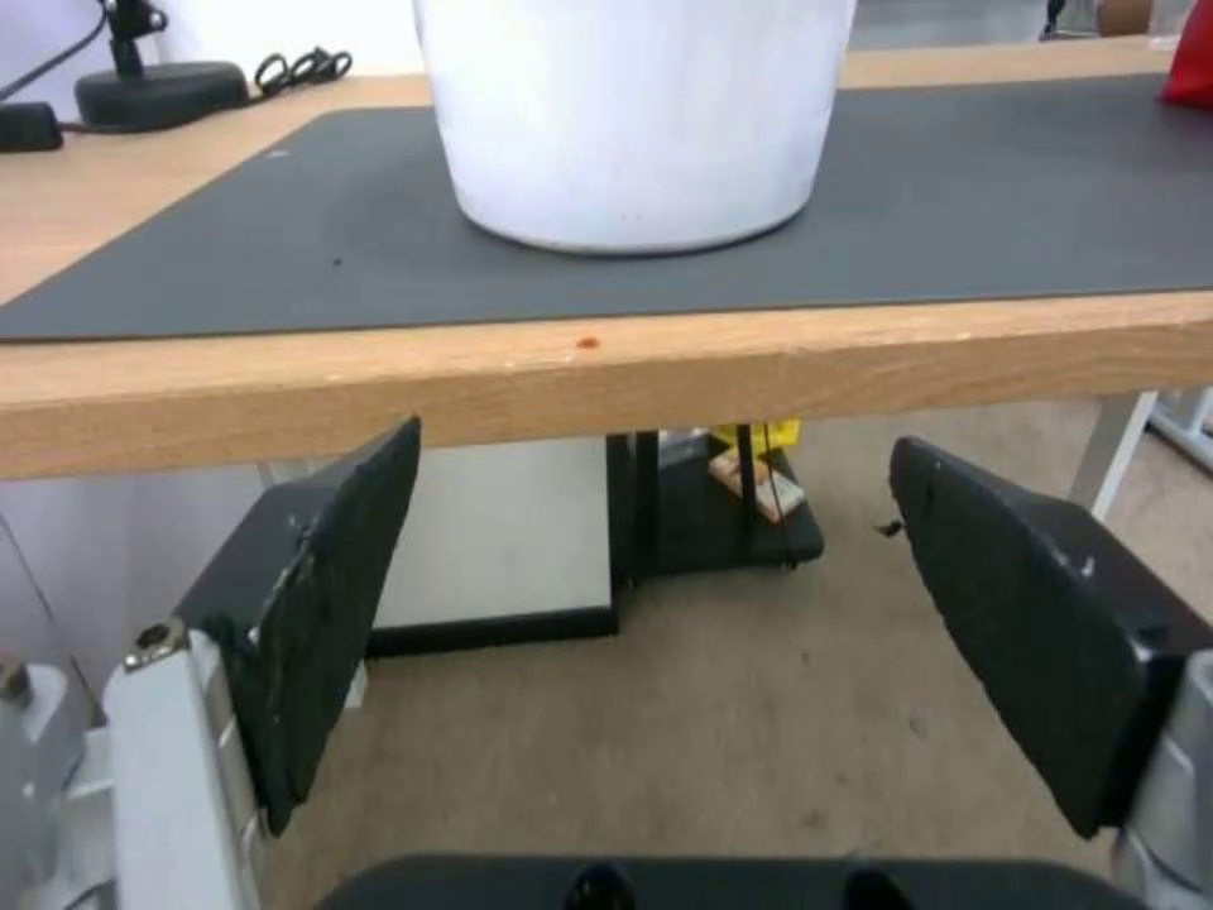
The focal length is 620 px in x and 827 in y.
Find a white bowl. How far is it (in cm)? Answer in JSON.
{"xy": [608, 124], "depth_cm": 23.6}
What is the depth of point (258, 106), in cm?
60.5
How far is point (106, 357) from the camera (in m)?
0.224
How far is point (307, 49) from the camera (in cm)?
74.0
